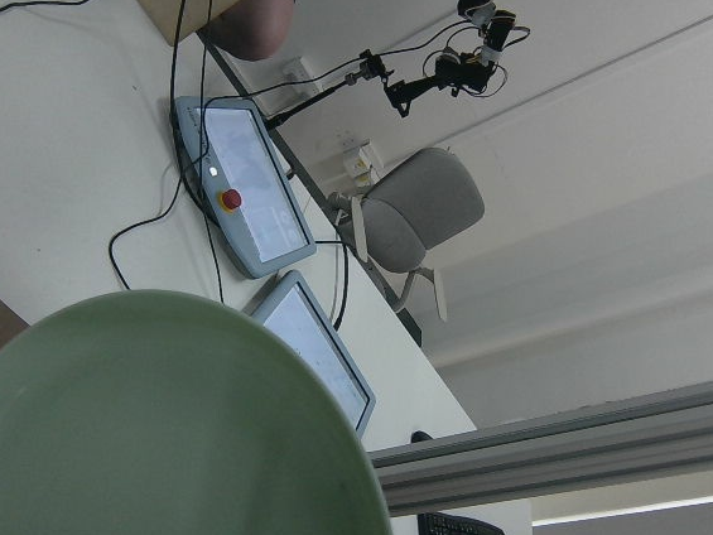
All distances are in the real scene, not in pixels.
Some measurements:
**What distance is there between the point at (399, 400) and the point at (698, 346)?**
1.46 m.

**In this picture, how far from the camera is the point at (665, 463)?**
0.40 m.

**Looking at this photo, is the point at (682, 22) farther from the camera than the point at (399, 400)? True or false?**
True.

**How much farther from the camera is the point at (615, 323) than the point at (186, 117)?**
1.47 m.

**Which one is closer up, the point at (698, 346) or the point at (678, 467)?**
The point at (678, 467).

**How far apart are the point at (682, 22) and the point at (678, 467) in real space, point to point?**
2.01 m.

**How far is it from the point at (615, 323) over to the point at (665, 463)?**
2.10 m.

